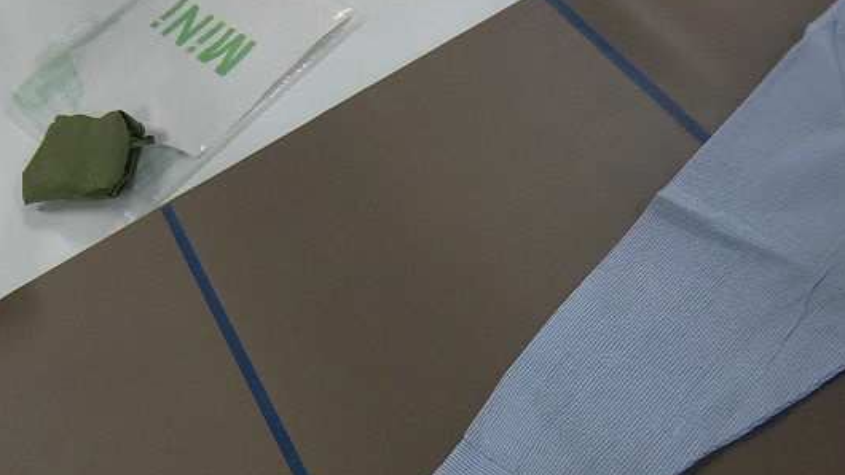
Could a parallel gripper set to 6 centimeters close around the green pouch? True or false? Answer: false
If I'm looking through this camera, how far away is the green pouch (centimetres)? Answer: ~80.2 centimeters
